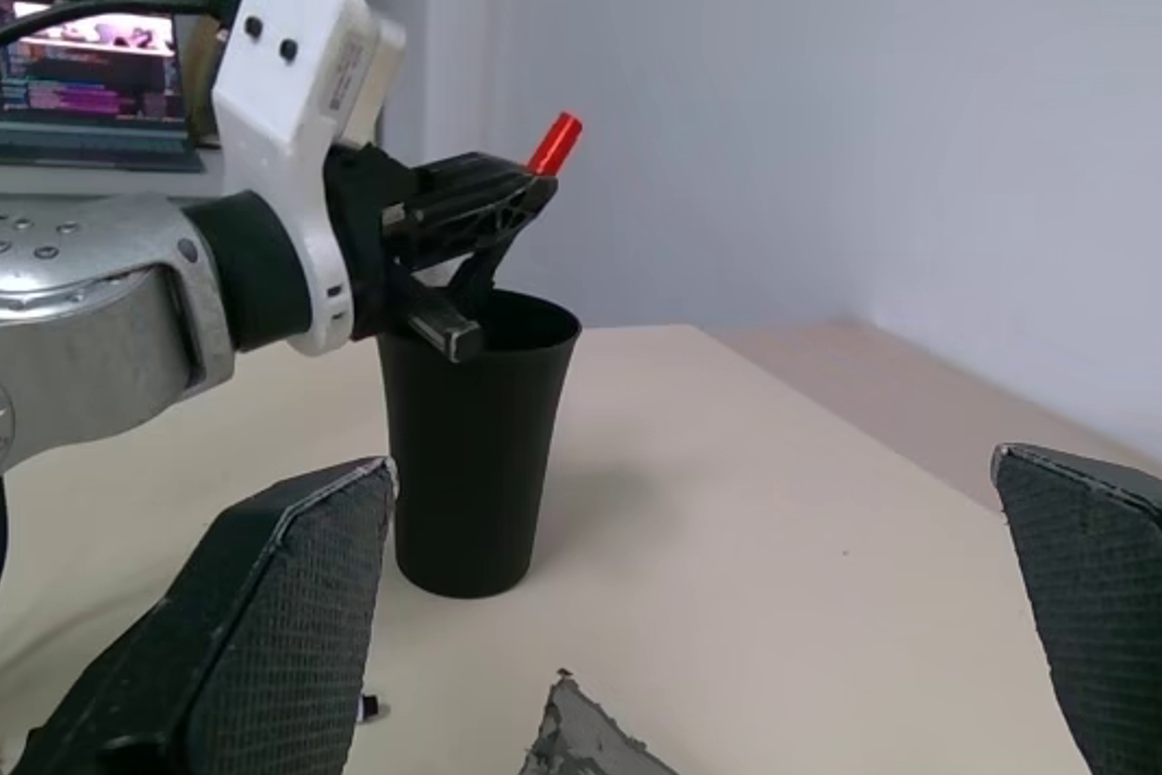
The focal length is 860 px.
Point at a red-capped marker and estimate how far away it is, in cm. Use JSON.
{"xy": [552, 153], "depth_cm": 32.2}
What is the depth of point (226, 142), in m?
0.255
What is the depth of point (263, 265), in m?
0.248
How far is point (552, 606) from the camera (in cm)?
36.4
